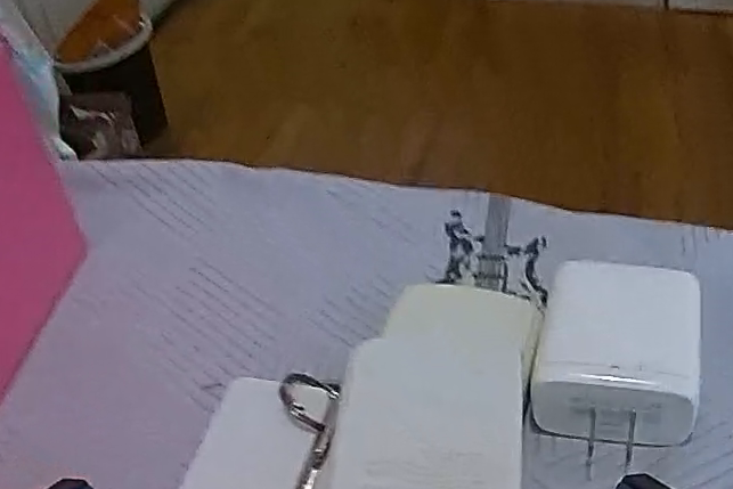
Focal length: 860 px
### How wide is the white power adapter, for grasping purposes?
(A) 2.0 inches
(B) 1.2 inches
(A) 2.0 inches

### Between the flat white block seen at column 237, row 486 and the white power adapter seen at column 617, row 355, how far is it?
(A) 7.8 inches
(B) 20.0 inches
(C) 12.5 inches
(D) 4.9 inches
(D) 4.9 inches

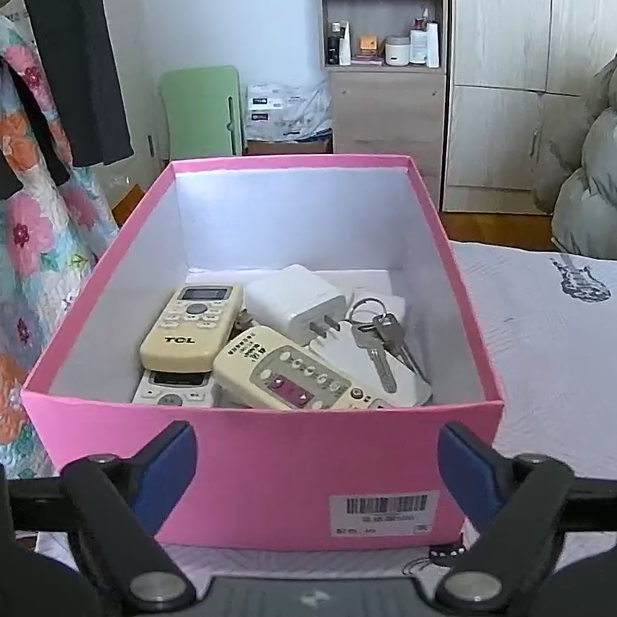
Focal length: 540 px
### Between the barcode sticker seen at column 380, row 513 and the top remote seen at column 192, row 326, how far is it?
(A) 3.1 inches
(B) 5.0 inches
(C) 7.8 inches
(C) 7.8 inches

